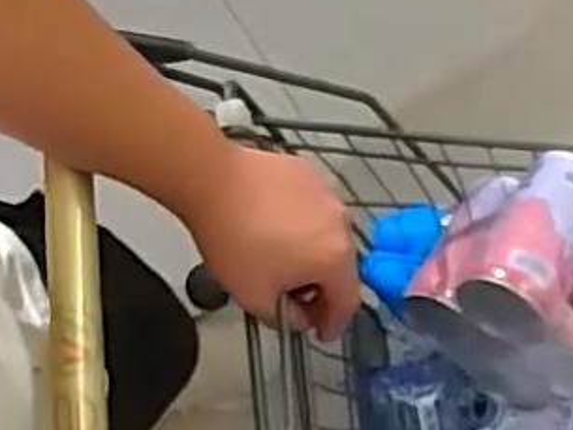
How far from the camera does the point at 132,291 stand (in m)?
0.871

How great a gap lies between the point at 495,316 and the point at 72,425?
0.318m

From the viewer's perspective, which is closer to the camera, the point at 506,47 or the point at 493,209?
the point at 493,209

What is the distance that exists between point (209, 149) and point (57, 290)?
108 millimetres

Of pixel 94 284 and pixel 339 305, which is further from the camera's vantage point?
pixel 339 305

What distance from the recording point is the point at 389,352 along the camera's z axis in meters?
0.947

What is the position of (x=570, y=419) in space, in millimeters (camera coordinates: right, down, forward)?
(205, 147, 796)

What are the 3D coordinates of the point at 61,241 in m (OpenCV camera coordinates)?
(-0.119, 0.013, 0.558)

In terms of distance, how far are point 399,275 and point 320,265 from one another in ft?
0.739

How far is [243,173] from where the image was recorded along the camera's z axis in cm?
57.3

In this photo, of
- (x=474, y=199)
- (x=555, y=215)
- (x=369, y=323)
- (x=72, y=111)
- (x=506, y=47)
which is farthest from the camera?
(x=506, y=47)

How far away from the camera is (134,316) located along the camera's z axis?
888 mm

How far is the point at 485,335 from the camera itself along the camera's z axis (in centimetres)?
75.6

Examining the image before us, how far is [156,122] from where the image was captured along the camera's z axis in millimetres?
542

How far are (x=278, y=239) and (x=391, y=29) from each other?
4.127ft

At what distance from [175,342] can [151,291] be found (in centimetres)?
5.2

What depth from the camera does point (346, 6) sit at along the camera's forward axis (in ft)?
5.843

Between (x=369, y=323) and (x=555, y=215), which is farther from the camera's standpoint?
(x=369, y=323)

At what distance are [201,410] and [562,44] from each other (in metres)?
0.827

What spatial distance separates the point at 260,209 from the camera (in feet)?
1.914

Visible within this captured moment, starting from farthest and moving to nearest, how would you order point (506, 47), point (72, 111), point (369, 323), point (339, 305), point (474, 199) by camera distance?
1. point (506, 47)
2. point (369, 323)
3. point (474, 199)
4. point (339, 305)
5. point (72, 111)

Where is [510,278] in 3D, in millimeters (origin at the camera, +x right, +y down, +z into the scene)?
(145, 41, 708)

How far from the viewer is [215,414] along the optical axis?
1.496 m
